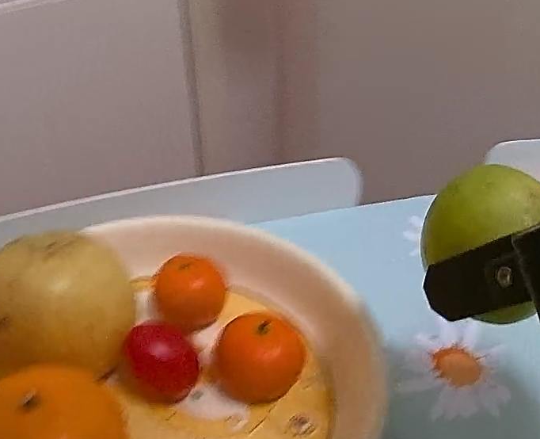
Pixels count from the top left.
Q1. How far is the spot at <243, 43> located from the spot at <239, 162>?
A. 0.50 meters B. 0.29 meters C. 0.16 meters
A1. B. 0.29 meters

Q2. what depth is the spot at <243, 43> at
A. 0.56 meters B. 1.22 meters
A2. B. 1.22 meters

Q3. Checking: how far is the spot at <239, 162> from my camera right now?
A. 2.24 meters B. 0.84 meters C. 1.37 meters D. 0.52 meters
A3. C. 1.37 meters

